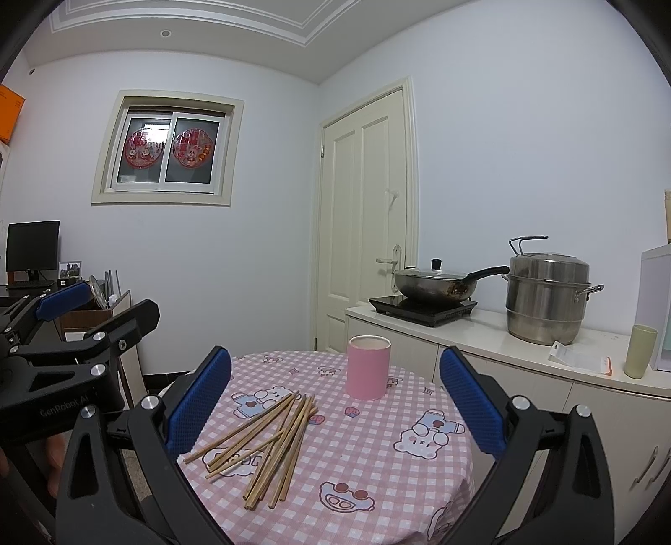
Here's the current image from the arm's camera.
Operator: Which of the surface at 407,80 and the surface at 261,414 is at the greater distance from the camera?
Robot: The surface at 407,80
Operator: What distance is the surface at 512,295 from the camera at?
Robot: 61.9 cm
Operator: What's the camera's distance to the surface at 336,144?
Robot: 177.3 cm
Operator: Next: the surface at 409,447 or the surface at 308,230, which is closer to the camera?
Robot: The surface at 409,447
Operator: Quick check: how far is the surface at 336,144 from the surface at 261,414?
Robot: 184.2 cm
